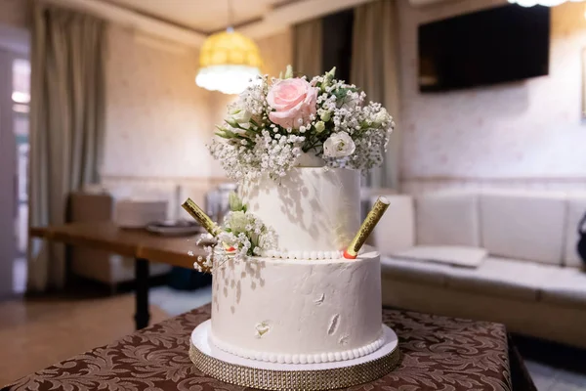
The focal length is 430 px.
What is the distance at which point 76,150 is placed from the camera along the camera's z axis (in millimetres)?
4168

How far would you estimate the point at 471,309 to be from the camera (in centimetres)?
268

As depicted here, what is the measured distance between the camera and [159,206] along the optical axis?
8.34 feet

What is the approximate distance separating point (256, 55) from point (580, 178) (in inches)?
103

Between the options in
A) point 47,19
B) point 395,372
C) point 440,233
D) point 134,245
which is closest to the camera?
point 395,372

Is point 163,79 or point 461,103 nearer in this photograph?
point 461,103

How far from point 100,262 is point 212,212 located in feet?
7.57

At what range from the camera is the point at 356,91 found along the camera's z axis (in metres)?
1.06

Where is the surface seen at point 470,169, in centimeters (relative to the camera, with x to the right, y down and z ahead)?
(148, -22, 362)

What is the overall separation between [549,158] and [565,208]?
0.49 metres

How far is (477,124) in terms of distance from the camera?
360cm

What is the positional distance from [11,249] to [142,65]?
2363 mm

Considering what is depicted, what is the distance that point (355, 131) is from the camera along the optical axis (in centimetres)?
105

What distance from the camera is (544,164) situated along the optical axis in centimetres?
326

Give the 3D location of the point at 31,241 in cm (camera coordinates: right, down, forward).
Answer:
(-241, 43, 400)

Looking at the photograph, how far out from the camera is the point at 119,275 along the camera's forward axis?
3.91 metres

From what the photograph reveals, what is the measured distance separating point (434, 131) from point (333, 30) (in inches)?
58.3

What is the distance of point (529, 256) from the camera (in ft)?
9.85

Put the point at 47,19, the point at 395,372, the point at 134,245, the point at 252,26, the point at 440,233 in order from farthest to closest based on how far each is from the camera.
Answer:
the point at 252,26 → the point at 47,19 → the point at 440,233 → the point at 134,245 → the point at 395,372

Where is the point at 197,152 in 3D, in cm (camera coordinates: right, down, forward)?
(-123, -55, 563)

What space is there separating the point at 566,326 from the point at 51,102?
4368 mm

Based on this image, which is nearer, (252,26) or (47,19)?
(47,19)

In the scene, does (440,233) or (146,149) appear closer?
(440,233)
